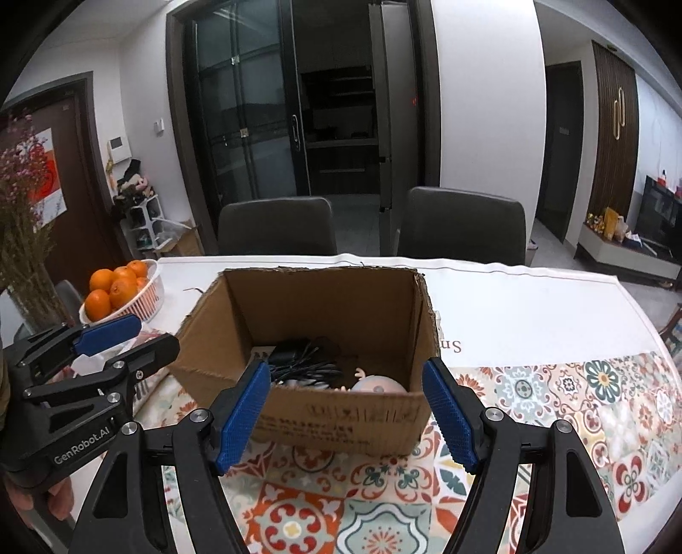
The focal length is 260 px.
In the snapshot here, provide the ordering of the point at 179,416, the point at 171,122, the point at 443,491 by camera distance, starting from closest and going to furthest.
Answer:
the point at 443,491 < the point at 179,416 < the point at 171,122

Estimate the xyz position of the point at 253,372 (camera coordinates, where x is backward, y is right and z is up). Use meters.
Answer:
(-0.103, -0.039, -0.033)

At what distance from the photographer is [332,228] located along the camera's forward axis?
2.123 ft

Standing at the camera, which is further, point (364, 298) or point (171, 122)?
point (171, 122)

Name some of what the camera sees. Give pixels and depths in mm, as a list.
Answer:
- pink round toy (377, 384): 271 mm

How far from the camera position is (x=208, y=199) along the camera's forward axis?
1563 mm

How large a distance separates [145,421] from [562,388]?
622 mm

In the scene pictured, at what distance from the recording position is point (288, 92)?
108.3cm

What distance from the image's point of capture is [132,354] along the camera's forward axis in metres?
0.104

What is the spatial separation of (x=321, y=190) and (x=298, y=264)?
2.894 meters

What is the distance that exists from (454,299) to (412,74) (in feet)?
4.341

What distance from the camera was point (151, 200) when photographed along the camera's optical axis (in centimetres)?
141.1

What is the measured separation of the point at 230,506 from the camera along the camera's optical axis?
0.651 ft

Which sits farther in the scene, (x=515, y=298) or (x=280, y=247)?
(x=280, y=247)

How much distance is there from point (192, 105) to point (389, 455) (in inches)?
76.32

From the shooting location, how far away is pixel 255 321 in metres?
0.339

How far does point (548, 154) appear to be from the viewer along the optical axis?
7.110 ft

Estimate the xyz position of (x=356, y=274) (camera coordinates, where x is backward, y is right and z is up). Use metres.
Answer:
(-0.277, 0.012, 0.020)
